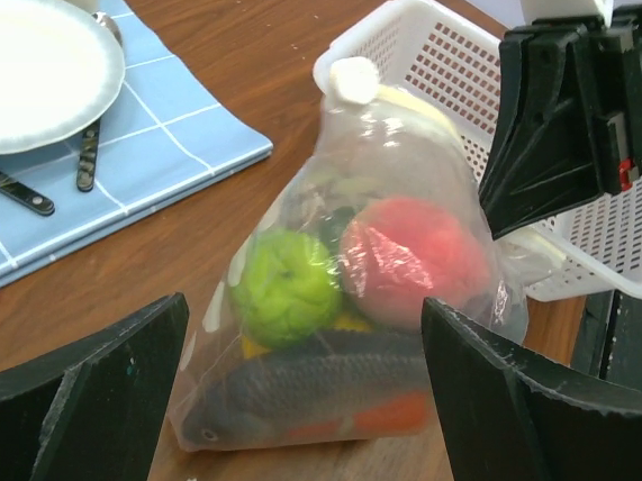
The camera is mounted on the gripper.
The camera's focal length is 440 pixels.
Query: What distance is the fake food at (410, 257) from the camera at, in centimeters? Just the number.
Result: 18.9
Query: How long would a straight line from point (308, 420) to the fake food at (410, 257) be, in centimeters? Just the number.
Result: 10.4
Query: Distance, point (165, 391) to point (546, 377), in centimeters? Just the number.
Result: 10.2
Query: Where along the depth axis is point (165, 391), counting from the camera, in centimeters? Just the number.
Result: 13.0
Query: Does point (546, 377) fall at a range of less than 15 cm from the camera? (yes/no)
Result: yes
